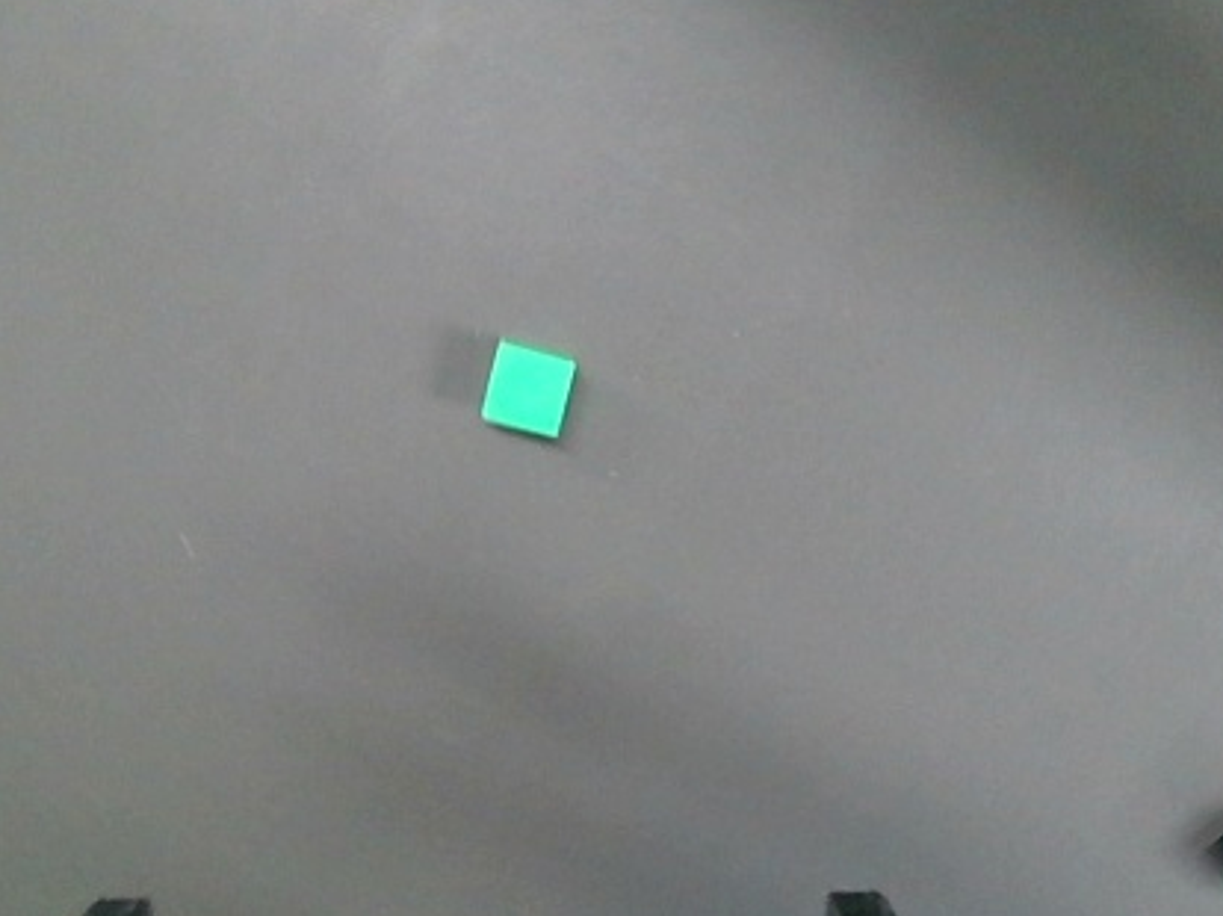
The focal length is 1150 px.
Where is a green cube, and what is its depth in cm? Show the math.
Pixel: (530, 391)
Edge pixels: (491, 380), (569, 400)
Size in the image = sqrt((569 - 491)**2 + (400 - 380)**2) = 81 px
Real size ~ 3.7 cm
Depth = focal length * real size / size in the image = 1150 * 3.7 / 81 = 52.5 cm
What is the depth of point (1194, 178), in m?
0.543
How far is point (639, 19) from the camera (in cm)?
51.5
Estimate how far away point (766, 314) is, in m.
0.549
